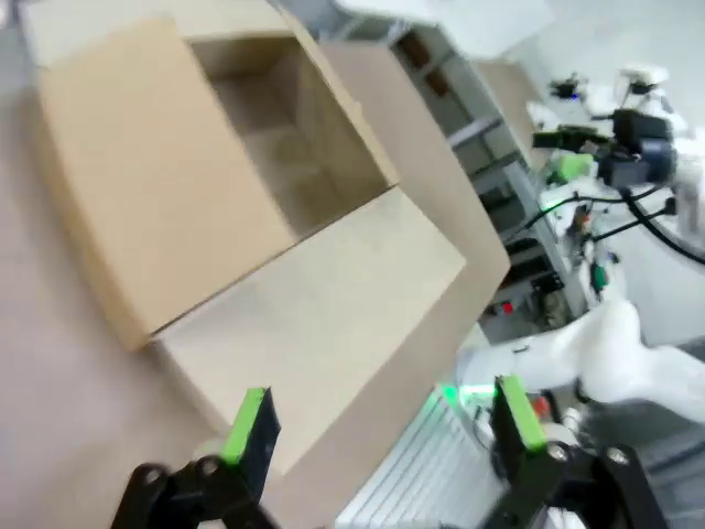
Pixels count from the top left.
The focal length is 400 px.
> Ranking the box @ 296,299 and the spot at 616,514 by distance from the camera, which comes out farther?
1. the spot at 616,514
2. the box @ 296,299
2
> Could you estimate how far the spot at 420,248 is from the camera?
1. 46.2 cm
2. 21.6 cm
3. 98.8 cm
1
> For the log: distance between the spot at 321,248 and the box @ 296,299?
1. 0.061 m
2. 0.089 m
1
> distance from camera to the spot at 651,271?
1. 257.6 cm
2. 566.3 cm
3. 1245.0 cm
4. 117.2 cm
1
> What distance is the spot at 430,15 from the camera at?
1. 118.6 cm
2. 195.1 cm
1
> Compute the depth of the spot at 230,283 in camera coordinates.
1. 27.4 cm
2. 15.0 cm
1
